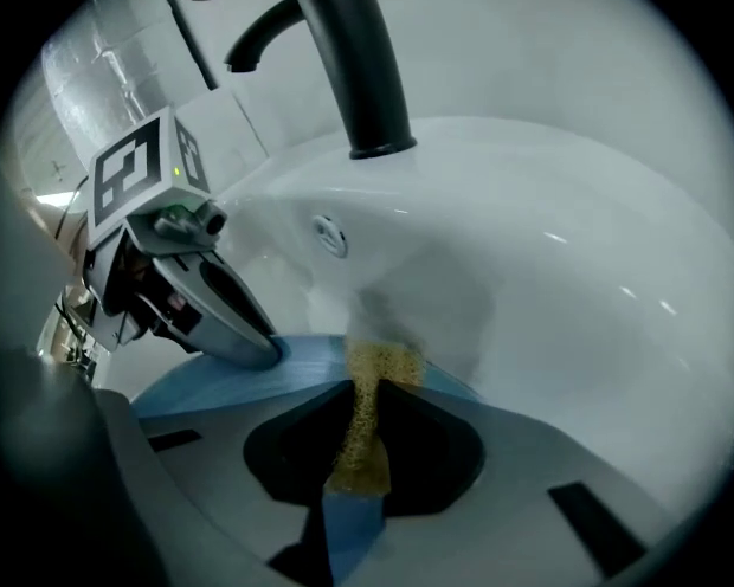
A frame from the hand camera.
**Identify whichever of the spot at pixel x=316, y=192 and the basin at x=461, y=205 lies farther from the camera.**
spot at pixel x=316, y=192

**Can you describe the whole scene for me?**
A gripper with dark finger pads is holding a yellow sponge inside a white sink. A black faucet stands at the back of the sink, and something blue lies under the sponge. On the left is another robotic gripper with a black and white marker block mounted on it.

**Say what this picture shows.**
A robot gripper holds a yellow sponge in a white sink with a black faucet, while a second gripper reaches in from the left.

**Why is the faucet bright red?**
The faucet is black, not red.

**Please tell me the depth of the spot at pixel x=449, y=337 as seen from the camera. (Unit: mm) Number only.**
88

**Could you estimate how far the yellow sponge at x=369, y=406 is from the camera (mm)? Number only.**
98

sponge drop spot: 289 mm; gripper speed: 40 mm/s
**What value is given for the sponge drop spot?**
289 mm

